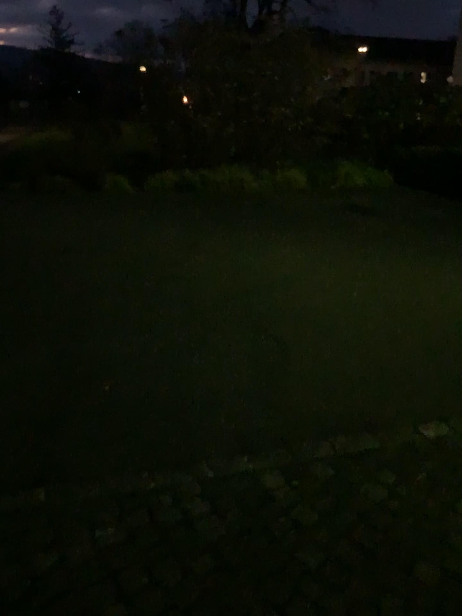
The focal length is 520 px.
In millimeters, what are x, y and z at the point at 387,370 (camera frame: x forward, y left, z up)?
(2875, -877, -386)

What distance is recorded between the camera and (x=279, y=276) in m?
4.29

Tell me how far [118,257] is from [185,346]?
1.94m

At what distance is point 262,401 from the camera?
2.57 metres

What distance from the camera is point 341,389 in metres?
2.69

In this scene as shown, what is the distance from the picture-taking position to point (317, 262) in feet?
15.3

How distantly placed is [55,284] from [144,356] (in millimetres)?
1462

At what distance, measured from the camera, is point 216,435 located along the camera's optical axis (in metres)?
2.32

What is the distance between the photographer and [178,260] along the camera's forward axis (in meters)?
4.71

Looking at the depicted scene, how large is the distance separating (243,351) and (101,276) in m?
1.71

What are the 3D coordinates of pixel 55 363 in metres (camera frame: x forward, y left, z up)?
(2.87, 0.97, -0.34)

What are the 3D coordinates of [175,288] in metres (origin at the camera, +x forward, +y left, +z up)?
(4.00, 0.42, 0.10)

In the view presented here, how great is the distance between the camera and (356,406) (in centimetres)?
254

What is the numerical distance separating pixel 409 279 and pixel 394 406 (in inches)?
80.8

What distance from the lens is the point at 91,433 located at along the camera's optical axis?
7.55 feet

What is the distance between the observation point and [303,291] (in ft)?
13.1
